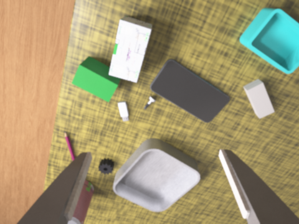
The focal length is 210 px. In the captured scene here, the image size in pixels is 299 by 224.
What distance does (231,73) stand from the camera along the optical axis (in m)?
0.389

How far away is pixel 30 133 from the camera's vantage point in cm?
125.0

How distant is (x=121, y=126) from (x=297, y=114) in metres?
0.369

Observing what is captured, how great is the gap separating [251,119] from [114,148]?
1.013ft

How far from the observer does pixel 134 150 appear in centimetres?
48.5

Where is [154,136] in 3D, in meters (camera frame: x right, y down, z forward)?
(0.012, 0.055, 0.465)

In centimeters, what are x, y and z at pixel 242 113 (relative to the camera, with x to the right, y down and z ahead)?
(19.3, 0.5, 43.1)

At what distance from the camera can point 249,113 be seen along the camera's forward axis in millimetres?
430

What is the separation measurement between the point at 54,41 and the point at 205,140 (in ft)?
2.850

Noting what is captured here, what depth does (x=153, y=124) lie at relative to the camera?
44.9 cm

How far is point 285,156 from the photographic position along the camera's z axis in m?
0.483

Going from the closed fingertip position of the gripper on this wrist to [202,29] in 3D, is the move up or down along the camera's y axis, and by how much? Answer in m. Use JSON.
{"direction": "up", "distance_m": 0.161}

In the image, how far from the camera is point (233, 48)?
0.366 m

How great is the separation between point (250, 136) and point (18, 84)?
1.132 m

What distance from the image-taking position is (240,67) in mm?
383

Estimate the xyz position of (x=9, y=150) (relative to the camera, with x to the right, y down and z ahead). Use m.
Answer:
(-0.886, 0.248, 1.322)

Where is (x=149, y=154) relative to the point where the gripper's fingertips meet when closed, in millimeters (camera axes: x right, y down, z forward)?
(-3, 80, 386)

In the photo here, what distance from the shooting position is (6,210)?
1.621 metres

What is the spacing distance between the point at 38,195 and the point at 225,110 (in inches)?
62.50

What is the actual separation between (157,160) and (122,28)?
1.031ft

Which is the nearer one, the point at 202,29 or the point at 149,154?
the point at 202,29
